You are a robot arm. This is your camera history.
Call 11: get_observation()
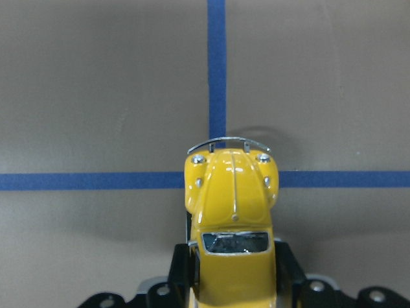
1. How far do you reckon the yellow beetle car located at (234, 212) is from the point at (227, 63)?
Around 8.8 cm, point to point.
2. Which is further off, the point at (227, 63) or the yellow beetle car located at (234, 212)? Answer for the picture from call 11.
My answer is the point at (227, 63).
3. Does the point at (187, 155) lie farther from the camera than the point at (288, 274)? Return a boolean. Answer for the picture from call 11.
True
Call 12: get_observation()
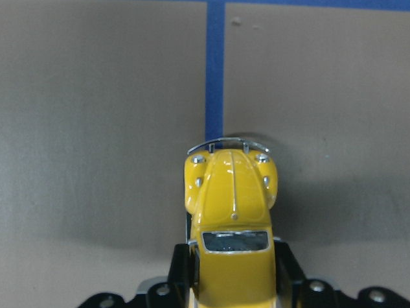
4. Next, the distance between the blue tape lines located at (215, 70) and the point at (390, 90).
My estimate is 10.3 cm.
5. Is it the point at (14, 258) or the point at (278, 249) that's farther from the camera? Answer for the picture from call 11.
Farther: the point at (14, 258)
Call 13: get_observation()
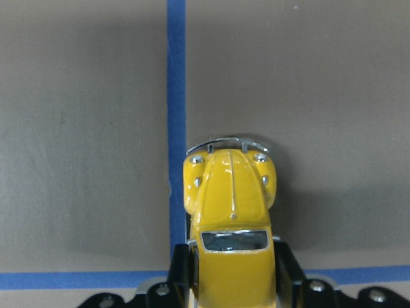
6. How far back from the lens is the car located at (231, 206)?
About 14.0 cm.
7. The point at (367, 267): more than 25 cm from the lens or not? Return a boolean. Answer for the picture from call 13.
False
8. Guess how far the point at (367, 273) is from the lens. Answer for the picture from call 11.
About 18.4 cm.
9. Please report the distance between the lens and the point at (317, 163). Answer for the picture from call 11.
About 18.0 cm from the camera.
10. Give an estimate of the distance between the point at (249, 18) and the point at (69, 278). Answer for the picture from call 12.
I get 18.2 cm.
